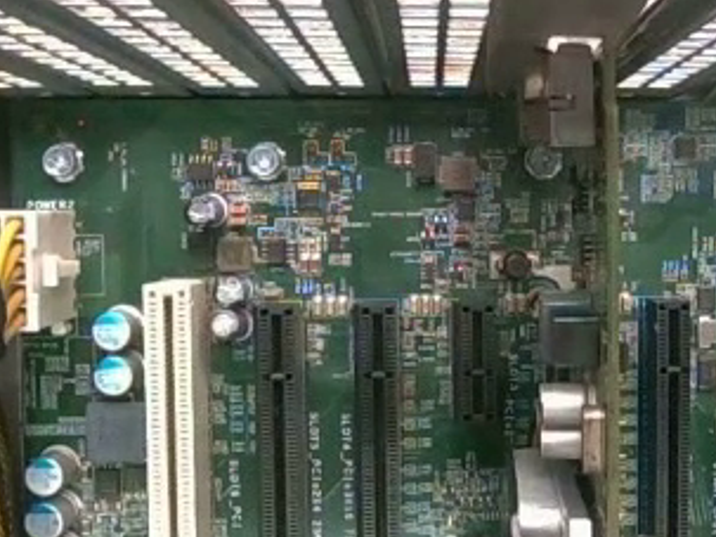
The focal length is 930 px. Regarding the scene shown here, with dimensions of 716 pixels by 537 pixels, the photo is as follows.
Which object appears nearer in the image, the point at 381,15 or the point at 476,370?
the point at 381,15

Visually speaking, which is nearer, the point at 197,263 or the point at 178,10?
the point at 178,10

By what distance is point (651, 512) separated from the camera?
196 mm

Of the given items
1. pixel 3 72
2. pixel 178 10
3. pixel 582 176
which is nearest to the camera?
pixel 178 10

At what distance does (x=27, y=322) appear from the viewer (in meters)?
0.185

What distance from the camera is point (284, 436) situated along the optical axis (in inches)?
8.04

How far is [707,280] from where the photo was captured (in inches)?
7.71

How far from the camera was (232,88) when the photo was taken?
19.2cm

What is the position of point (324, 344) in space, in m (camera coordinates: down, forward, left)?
(0.016, 0.204, 0.006)

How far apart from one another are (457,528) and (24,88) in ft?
0.414

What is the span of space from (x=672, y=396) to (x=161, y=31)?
126 millimetres

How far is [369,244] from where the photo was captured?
202mm

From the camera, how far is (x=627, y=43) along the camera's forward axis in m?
0.146

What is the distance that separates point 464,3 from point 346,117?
0.285 ft

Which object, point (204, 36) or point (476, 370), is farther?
point (476, 370)

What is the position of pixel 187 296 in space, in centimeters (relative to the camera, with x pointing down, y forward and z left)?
(0.6, 19.2, 3.3)

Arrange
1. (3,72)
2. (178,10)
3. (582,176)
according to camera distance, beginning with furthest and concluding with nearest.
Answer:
(582,176) > (3,72) > (178,10)

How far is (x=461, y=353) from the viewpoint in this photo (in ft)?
0.650

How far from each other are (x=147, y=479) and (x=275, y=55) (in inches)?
3.60

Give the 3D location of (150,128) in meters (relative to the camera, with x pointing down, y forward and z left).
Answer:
(-0.030, 0.205, 0.043)

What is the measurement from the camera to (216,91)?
0.196 metres

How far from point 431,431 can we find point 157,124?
88 mm

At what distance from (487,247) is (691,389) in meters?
0.055
